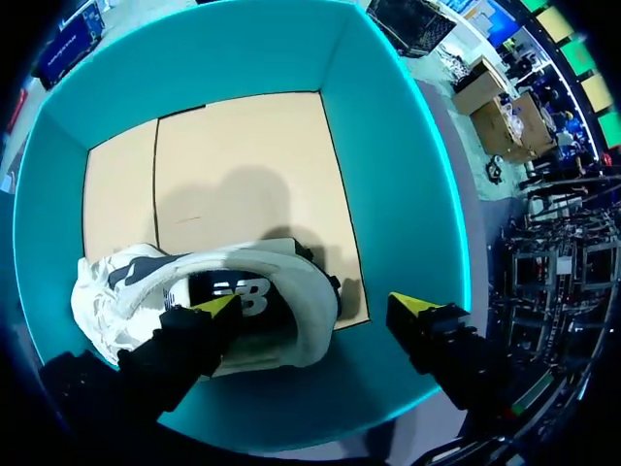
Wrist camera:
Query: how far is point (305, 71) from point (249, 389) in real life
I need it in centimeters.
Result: 31 cm.
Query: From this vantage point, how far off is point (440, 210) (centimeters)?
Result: 10 cm.
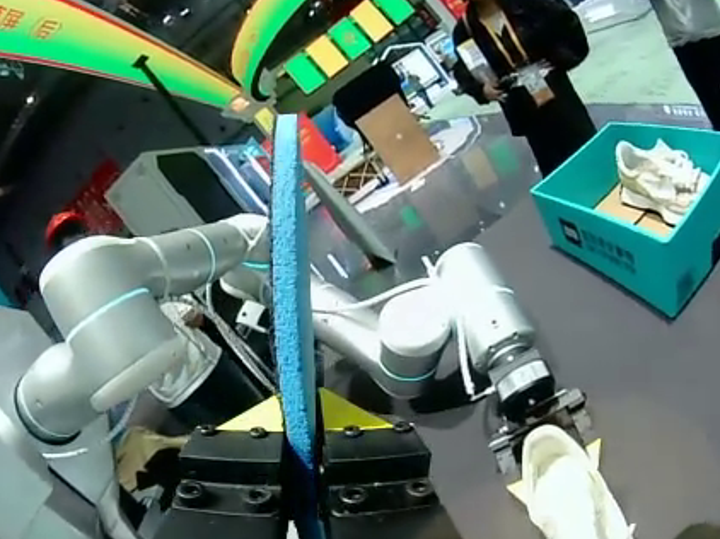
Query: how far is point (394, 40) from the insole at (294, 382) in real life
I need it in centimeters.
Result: 773 cm.
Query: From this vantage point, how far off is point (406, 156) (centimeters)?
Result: 507 cm.
